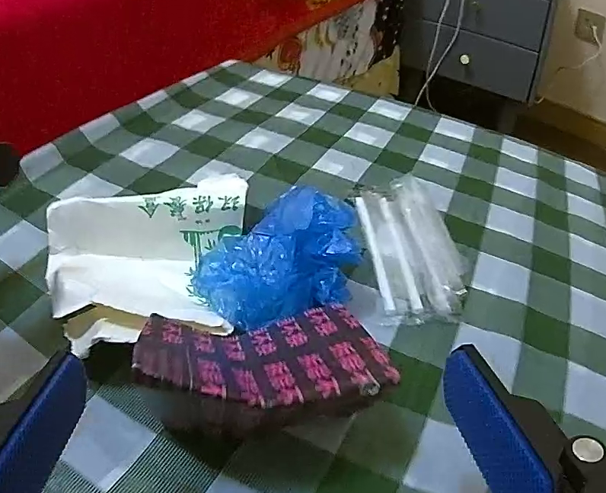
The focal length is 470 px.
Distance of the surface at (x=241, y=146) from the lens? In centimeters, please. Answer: 32.2 centimeters.
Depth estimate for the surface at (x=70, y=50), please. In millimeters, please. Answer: 286 millimeters.
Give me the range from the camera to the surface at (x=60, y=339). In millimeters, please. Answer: 184 millimeters.
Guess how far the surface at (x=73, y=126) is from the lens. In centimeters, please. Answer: 30.3 centimeters.
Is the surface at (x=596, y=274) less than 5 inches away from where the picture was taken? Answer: No.
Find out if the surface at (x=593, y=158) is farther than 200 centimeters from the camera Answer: No.
